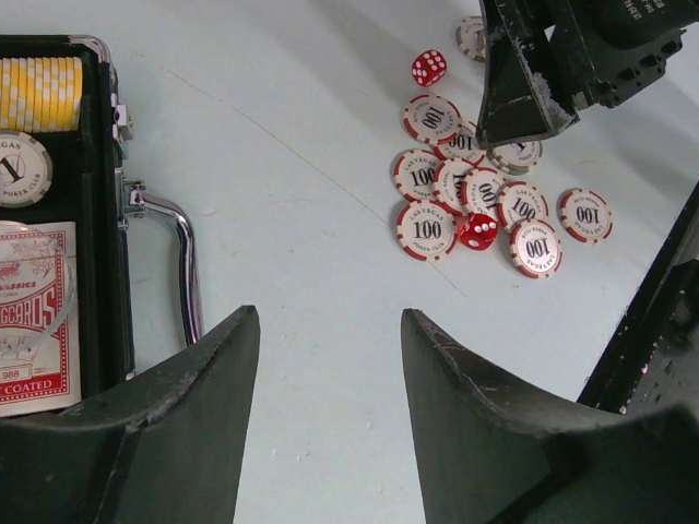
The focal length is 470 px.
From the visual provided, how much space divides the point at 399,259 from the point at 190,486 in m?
0.224

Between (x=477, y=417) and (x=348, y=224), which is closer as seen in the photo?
(x=477, y=417)

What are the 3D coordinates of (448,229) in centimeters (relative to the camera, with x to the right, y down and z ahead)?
(6.3, -2.1, 30.1)

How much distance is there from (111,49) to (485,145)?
0.247m

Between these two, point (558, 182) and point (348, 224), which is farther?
point (558, 182)

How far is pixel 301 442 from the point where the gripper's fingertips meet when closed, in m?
0.129

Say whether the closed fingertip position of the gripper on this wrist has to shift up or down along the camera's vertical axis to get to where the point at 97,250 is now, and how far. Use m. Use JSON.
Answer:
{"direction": "up", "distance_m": 0.024}

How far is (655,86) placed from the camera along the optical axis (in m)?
0.387

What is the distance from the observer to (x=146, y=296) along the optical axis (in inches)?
9.92

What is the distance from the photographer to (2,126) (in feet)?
0.753

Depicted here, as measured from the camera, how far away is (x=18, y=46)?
23.8 centimetres

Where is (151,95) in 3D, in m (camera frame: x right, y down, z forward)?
(-0.123, -0.103, 0.286)

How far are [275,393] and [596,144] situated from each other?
294 mm

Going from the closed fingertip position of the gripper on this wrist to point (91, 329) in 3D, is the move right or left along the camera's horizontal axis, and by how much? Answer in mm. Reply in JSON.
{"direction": "left", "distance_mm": 109}

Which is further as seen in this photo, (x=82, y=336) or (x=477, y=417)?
(x=82, y=336)

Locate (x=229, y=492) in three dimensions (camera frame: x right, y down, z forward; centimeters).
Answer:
(-2.9, 5.6, 11.2)

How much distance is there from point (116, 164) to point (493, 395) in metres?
0.225

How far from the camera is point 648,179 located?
35.8 cm

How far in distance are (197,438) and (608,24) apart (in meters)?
0.249

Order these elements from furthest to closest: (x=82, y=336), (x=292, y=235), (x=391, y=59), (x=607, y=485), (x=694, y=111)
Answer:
(x=694, y=111) → (x=391, y=59) → (x=292, y=235) → (x=82, y=336) → (x=607, y=485)

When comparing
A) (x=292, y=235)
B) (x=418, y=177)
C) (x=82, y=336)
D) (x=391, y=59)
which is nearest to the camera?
(x=82, y=336)

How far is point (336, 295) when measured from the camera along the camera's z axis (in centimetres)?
27.7

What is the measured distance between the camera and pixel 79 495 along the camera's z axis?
2.05 inches

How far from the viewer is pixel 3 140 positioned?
23.0 centimetres

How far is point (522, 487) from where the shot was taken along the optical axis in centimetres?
5.7

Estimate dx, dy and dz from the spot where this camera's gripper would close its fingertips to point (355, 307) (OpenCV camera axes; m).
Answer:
(0.011, 0.009, 0.129)

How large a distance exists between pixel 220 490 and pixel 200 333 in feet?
0.513
